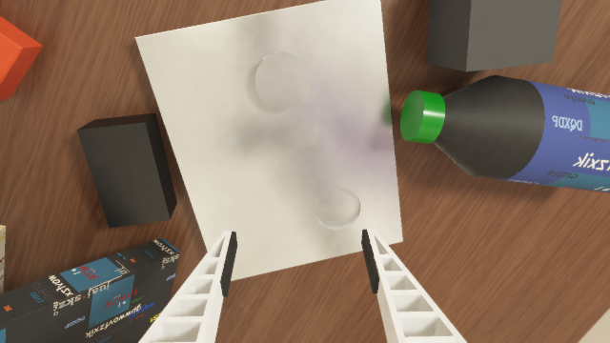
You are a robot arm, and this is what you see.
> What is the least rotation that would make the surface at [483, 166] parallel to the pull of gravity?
about 38°
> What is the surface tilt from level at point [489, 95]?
about 61°
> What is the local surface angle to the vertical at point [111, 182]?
about 90°
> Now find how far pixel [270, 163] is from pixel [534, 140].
about 6in
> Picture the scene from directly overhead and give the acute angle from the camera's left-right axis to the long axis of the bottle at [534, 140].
about 10°
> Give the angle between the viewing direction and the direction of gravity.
about 23°
